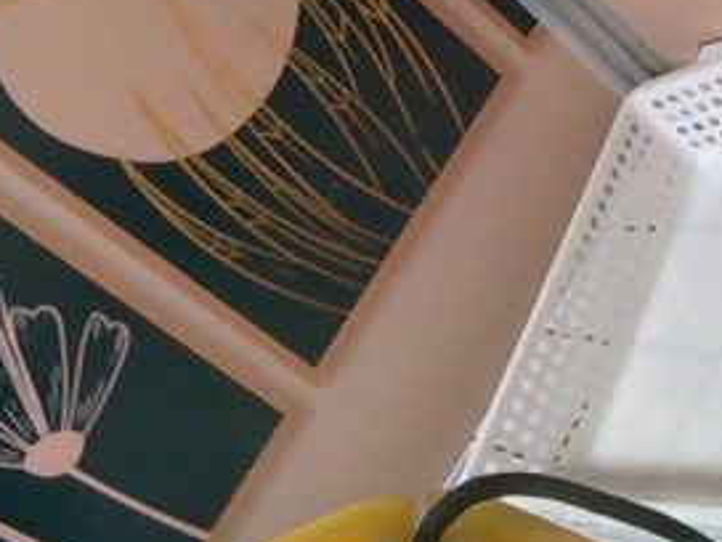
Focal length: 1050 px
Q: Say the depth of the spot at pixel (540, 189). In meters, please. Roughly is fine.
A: 0.94 meters
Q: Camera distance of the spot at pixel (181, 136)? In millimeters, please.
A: 806 millimeters
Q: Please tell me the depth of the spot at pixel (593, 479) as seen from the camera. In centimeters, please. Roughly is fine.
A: 68 centimeters
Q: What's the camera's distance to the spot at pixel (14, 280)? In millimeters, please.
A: 758 millimeters
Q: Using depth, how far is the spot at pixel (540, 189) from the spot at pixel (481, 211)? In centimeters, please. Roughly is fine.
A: 6 centimeters
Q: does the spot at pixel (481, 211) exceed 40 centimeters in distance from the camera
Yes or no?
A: yes
